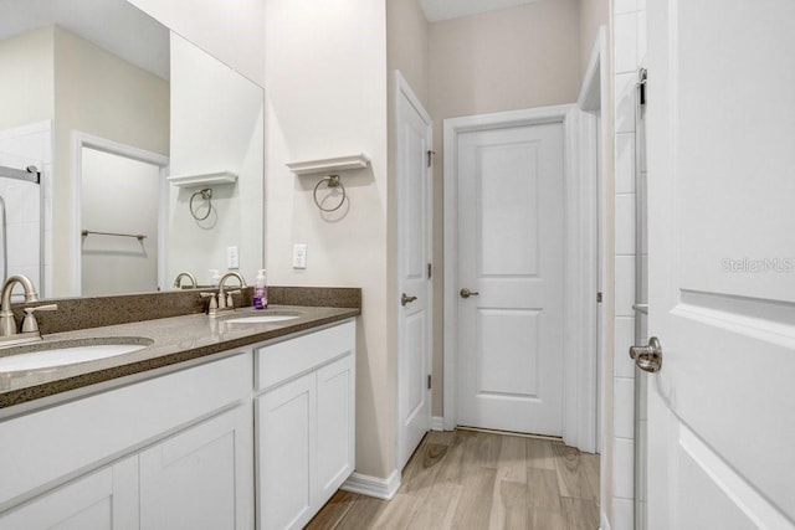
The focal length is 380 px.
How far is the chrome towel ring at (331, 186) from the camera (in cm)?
189.0
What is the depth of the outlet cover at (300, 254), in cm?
197.4
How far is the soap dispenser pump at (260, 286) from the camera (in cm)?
188.5
